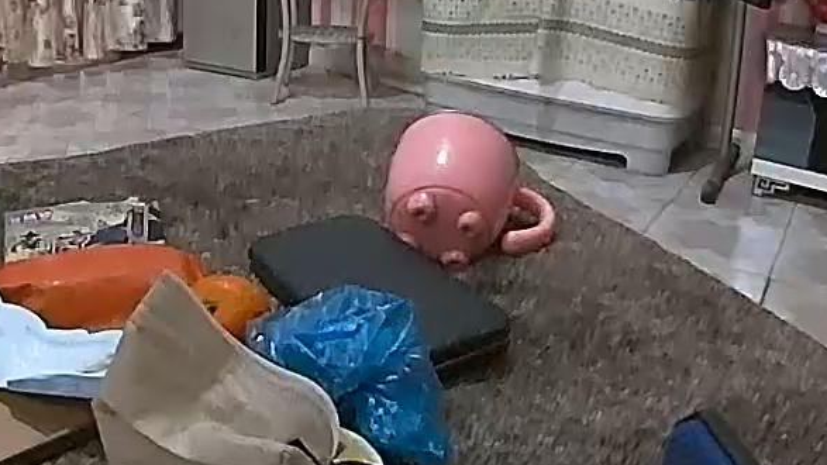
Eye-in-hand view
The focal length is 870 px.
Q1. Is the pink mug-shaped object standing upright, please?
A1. No, it is lying tipped over on its side.

Q2. Would a 62 millimeters slot accommodate the pink pig mug at (451, 188) widthwise?
A2. no

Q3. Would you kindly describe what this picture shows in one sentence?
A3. A room with a grey-brown rug on a tiled floor, where a pink mug-shaped object lies near a flat black case, a crumpled blue plastic bag, orange items and a beige object, with curtains and furniture in the background.

Q4. What is the true 3D distance from the blue plastic bag at (359, 357) to the pink pig mug at (451, 188)? (Unit: mm) No need to be exact.
A4. 175 millimeters

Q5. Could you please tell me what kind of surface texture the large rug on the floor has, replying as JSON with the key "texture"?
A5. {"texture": "shaggy"}

